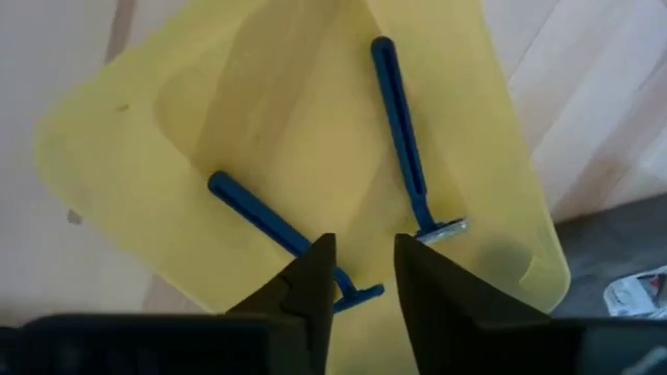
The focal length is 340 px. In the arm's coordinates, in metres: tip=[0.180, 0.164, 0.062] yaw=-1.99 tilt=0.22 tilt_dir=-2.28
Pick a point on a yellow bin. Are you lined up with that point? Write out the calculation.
Yellow bin: at (242, 97)
Spot straight below the gripper: (324, 165)
Gap right in the image ≈ -0.038 m
Gap up in the image ≈ 0.037 m
Image right, in the arm's axes = (cos(yaw), sin(yaw)) = (cos(-1.99), sin(-1.99)) = (-0.407, -0.913)
Image up, in the arm's axes = (-sin(yaw), cos(yaw)) = (0.913, -0.407)
Move = gap right × image right + gap up × image up = -0.038 × (-0.407, -0.913) + 0.037 × (0.913, -0.407) = (0.049, 0.020) m
Goal = tip + move = (0.180, 0.164) + (0.049, 0.020) = (0.229, 0.184) m
Length of the move = √(0.049² + 0.020²) = 0.053 m
Lined up (within 0.02 m)? 0.053 ≥ 0.02, so no
